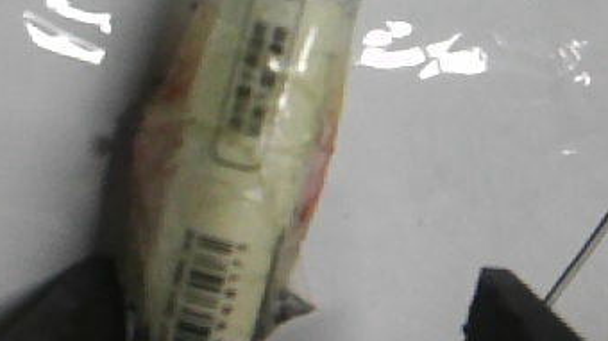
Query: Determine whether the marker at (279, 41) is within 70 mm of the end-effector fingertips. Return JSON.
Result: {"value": true}
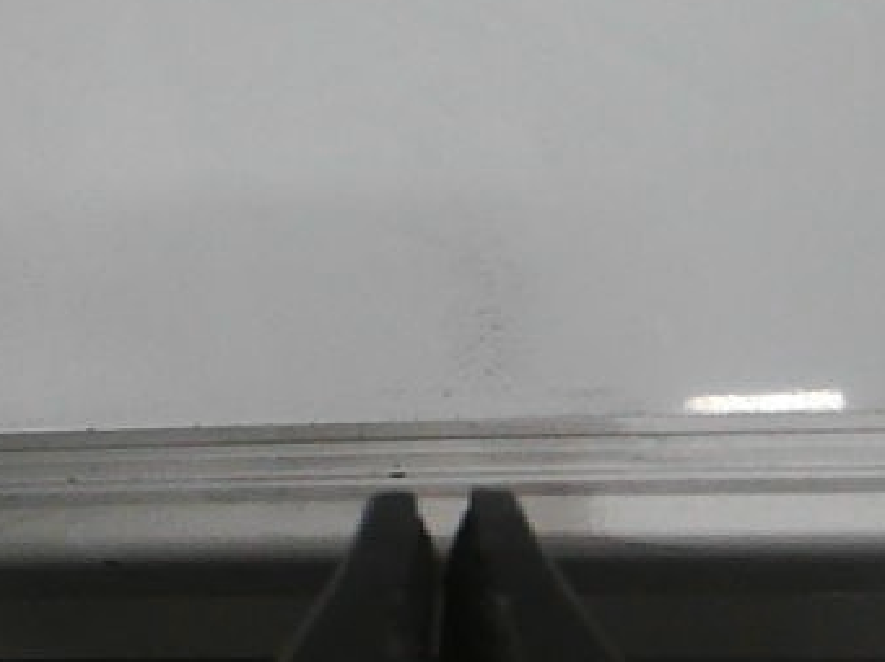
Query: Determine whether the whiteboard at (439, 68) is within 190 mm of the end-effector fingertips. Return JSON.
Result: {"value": true}
